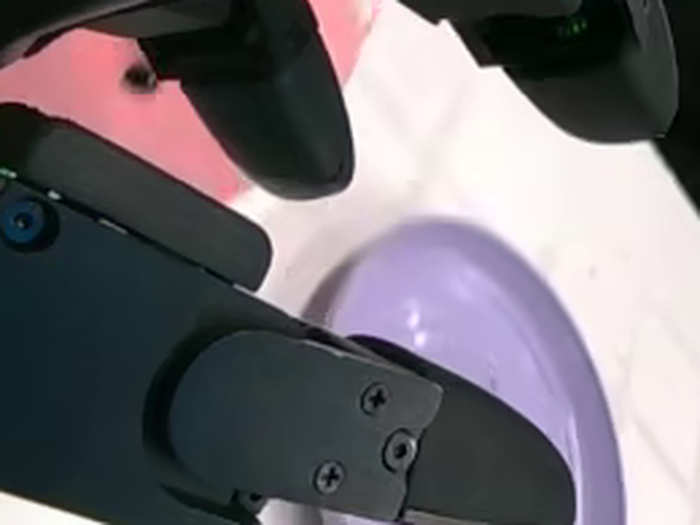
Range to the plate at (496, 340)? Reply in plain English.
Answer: From the lens, the plate at (496, 340) is about 49.1 cm away.
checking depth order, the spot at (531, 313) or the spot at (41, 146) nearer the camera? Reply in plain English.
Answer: In the depth comparison of the spot at (531, 313) and the spot at (41, 146), the closer one is the spot at (41, 146).
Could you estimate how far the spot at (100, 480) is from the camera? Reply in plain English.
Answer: The camera sees the spot at (100, 480) at a depth of 9.9 cm.
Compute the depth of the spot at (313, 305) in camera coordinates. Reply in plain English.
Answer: The camera sees the spot at (313, 305) at a depth of 42.1 cm.
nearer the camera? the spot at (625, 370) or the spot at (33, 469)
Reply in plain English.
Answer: Looking at the spot at (625, 370) and the spot at (33, 469), what sits nearer the lens is the spot at (33, 469).
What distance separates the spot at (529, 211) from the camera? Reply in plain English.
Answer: The picture puts the spot at (529, 211) at a depth of 56.5 cm.
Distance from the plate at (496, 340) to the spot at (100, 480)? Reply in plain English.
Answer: The segment joining the spot at (100, 480) and the plate at (496, 340) has a length of 40.2 cm.
